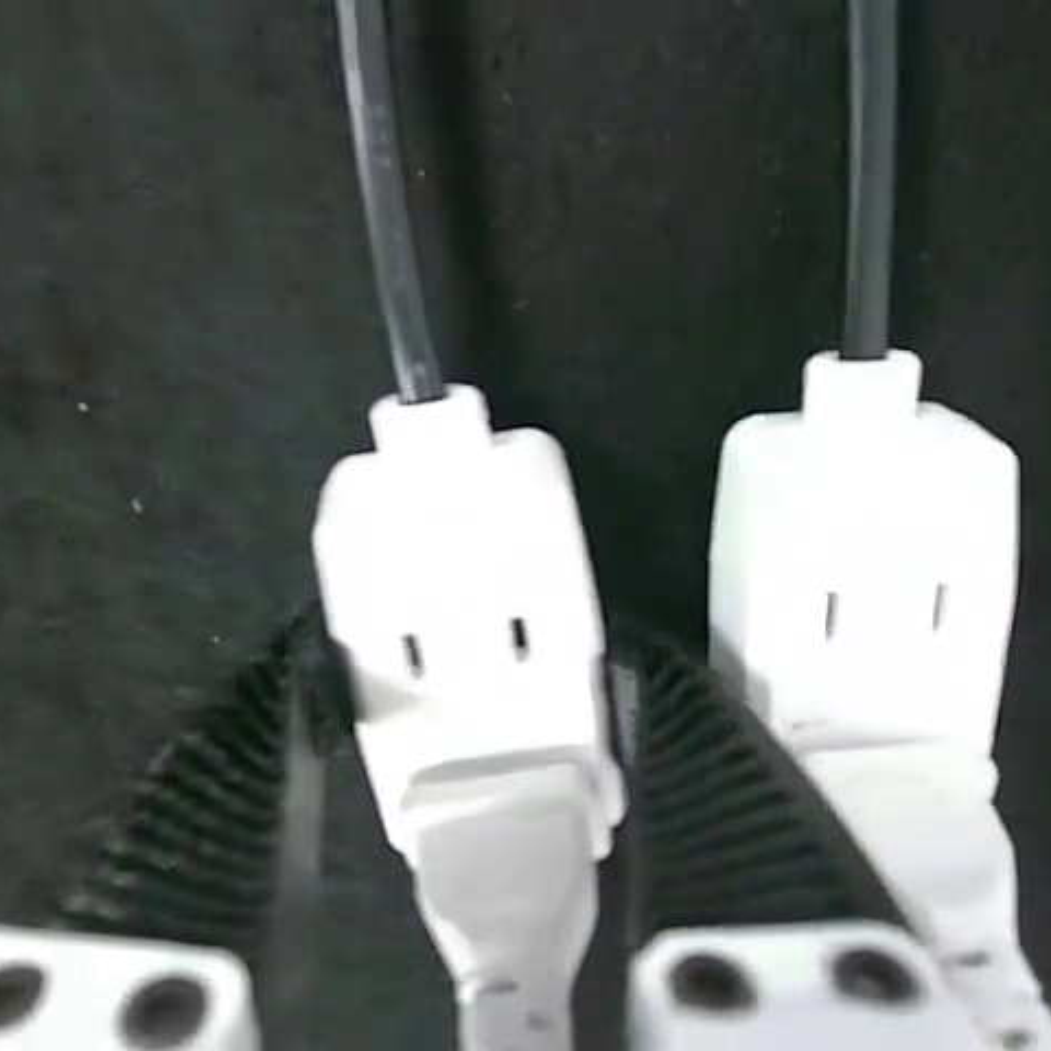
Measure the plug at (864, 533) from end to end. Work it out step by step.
True size ~ 4.4 cm
Edge pixels: (857, 745), (870, 362)
Apparent size = sqrt((870 - 857)**2 + (745 - 362)**2) = 383 px
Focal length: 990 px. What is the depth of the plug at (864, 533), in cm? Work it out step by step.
Distance from the camera = focal length * true size / apparent size = 990 * 4.4 / 383 = 11.4 cm
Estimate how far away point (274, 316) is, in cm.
12.3
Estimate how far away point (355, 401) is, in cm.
12.7
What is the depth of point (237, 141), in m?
0.115
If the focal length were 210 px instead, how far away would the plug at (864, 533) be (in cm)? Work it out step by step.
Distance from the camera = focal length * true size / apparent size = 210 * 4.4 / 383 = 2.4 cm
